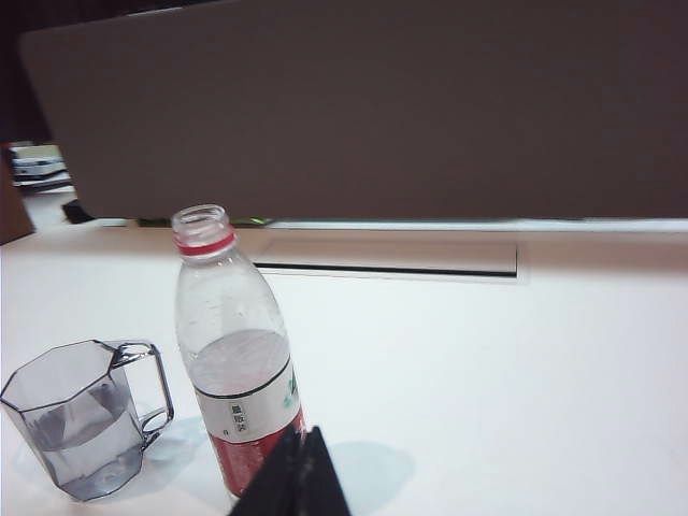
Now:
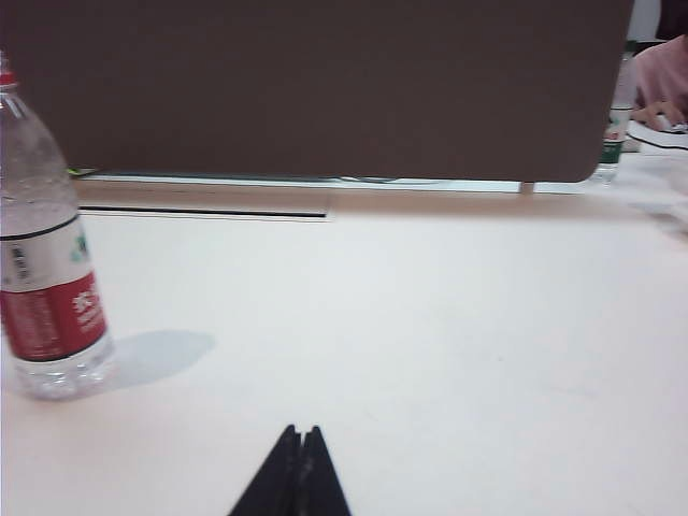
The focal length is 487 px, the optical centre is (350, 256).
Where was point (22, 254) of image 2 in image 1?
[240, 410]
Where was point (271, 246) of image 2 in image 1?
[461, 321]
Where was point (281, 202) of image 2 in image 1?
[463, 255]
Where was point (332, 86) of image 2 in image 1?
[524, 124]
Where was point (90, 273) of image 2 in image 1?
[299, 410]
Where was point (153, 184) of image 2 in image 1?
[331, 232]
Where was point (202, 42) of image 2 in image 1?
[381, 92]
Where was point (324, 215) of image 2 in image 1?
[514, 274]
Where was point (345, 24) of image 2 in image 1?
[543, 54]
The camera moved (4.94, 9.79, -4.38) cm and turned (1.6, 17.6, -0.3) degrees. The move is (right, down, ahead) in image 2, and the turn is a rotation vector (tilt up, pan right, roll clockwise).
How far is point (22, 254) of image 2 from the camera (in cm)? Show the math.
In image 1: (240, 410)
Lens distortion: small
Without the rotation = (240, 410) rotated by (-1.6, -17.6, 0.3) degrees = (62, 445)
Disparity in y = 445 - 254 = 191 px
Pixels from centre = 445 - 256 = 189 px
Depth = (focal length * move down - pixels from centre * move ahead) / disparity = (487 * 9.79 - 189 * (-4.38)) / 191 = (4767.73 - (-827.82)) / 191 = 5595.55 / 191 = 29.3 cm
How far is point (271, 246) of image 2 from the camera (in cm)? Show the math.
In image 1: (461, 321)
Lens distortion: small
Without the rotation = (461, 321) rotated by (-1.6, -17.6, 0.3) degrees = (309, 334)
Disparity in y = 334 - 246 = 88 px
Pixels from centre = 334 - 256 = 78 px
Depth = (focal length * move down - pixels from centre * move ahead) / disparity = (487 * 9.79 - 78 * (-4.38)) / 88 = (4767.73 - (-341.64)) / 88 = 5109.37 / 88 = 58.1 cm
